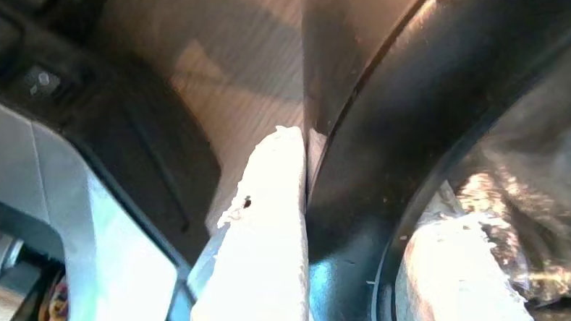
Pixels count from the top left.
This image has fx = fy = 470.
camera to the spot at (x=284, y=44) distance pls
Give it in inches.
About 19.1 inches from the camera.
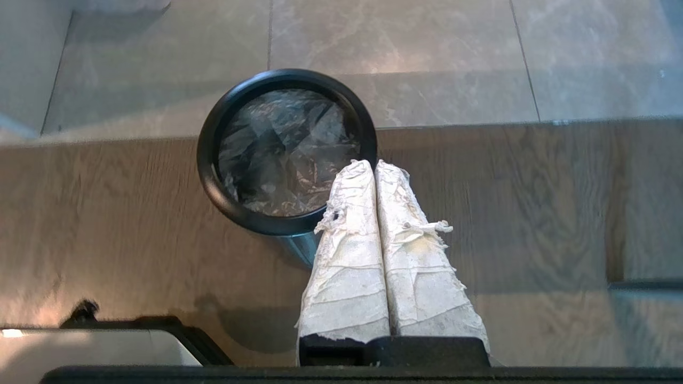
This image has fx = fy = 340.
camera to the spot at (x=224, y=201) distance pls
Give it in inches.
About 14.9 inches from the camera.
